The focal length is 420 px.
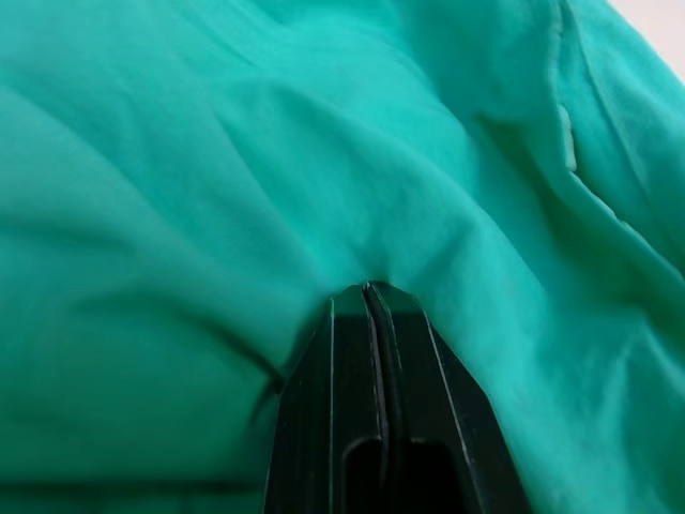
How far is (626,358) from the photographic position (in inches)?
3.50

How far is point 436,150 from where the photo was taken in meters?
0.110

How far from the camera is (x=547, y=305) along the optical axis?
0.098 metres

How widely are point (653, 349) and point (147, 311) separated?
10.4cm

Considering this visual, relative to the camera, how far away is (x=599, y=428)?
8.2cm

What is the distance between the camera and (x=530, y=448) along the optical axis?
76 mm

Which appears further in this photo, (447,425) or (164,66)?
(164,66)

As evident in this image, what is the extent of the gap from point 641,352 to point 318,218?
76 millimetres

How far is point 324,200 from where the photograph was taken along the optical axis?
96 millimetres

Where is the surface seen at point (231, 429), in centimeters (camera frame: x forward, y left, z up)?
(7.5, 1.9, -3.1)

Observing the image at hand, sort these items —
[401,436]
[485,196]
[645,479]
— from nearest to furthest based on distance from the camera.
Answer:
[401,436]
[645,479]
[485,196]

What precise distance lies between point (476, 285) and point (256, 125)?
6.1 centimetres

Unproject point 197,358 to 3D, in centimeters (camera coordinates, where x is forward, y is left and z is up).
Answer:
(7.7, 2.6, -1.9)

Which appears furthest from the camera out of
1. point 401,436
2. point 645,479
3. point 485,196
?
point 485,196

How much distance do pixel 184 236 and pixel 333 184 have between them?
0.035 meters

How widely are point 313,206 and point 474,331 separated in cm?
4.4

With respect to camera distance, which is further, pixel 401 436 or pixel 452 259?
pixel 452 259

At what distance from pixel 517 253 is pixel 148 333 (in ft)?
0.276

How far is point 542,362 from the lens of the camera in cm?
9.1

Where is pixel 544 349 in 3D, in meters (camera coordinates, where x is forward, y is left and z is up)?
(0.093, -0.047, -0.021)

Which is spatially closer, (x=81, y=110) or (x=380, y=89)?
(x=81, y=110)

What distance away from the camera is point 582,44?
104 millimetres

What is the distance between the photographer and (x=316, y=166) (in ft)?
0.318
